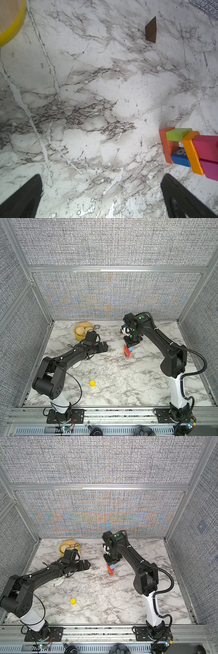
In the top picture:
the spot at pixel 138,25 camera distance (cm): 26.0
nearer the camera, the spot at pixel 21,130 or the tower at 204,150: spot at pixel 21,130
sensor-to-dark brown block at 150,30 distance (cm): 25.4
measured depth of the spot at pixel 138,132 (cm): 22.3
